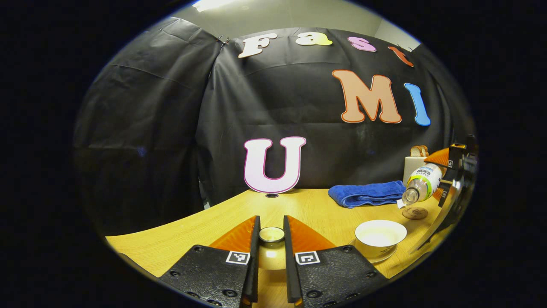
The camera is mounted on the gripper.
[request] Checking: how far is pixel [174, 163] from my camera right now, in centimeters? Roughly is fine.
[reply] Approximately 65 centimetres
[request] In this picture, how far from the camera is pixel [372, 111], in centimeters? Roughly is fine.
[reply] Approximately 49 centimetres
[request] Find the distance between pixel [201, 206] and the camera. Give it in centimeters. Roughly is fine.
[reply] Approximately 79 centimetres
